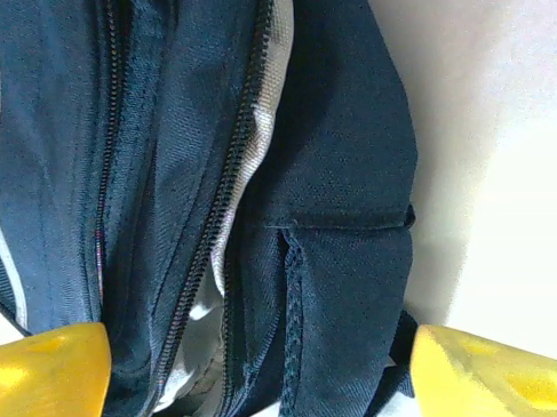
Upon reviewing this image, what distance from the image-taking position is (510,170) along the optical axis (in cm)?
13.2

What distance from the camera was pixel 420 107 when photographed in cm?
14.2

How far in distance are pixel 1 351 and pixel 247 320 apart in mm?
74

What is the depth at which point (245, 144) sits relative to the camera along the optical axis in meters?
0.11

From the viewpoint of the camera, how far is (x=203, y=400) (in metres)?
0.18

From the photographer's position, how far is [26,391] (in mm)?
65

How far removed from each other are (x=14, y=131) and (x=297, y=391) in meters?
0.13

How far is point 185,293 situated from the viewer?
0.424 feet

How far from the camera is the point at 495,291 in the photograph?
14.7 centimetres

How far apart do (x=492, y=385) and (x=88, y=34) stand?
0.385ft

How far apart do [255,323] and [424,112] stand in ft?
0.28

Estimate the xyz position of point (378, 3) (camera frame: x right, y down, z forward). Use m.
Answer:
(0.031, -0.064, 0.138)

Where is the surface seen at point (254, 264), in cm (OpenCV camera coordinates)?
(-0.7, 1.6, 13.2)

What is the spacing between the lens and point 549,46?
0.12 m

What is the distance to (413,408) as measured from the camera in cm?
18.1

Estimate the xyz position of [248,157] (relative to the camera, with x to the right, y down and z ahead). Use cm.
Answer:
(-0.8, -1.3, 11.4)

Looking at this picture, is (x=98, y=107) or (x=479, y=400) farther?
(x=98, y=107)

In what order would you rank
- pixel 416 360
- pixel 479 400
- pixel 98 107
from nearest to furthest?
pixel 479 400 < pixel 416 360 < pixel 98 107

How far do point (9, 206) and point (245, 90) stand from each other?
12.9 cm

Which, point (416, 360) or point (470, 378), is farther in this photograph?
point (416, 360)

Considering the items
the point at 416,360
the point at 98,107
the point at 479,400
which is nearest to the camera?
the point at 479,400

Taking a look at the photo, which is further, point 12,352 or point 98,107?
point 98,107

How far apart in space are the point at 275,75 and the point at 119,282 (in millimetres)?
100
